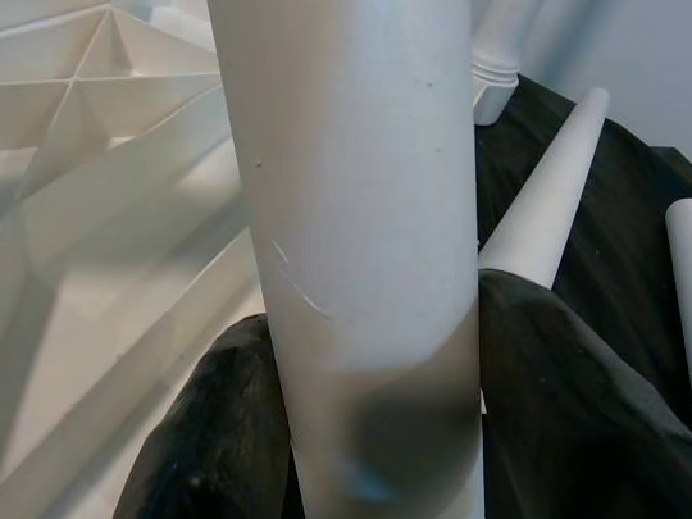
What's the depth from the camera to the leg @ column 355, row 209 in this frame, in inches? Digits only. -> 2.6
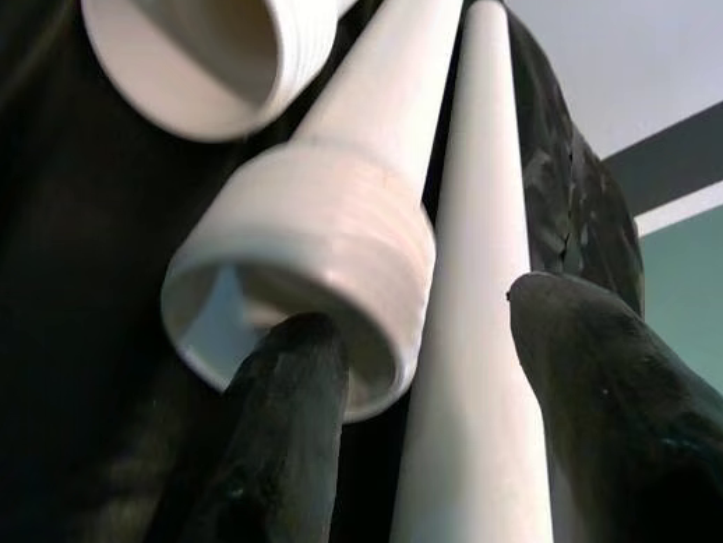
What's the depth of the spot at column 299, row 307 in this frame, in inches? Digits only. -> 4.1
